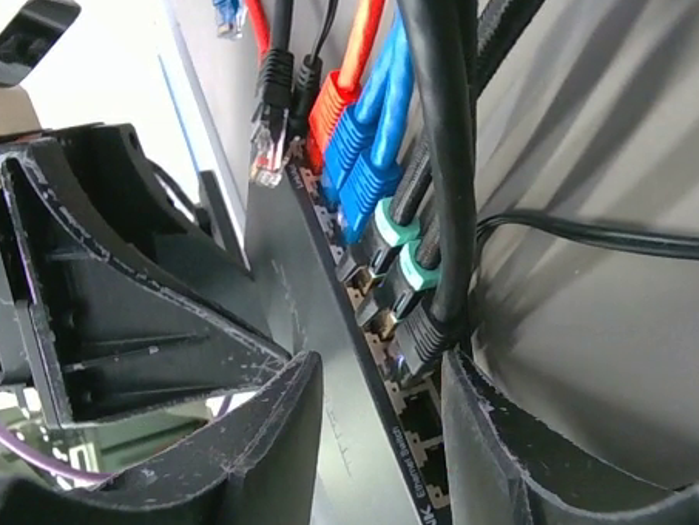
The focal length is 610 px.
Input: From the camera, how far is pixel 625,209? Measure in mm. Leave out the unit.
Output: 96
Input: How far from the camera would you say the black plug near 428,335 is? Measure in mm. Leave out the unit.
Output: 140
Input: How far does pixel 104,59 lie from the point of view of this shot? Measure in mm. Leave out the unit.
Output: 618
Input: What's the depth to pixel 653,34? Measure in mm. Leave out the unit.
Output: 85
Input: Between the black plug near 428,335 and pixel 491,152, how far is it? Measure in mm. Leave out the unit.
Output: 44
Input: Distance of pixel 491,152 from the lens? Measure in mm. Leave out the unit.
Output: 128
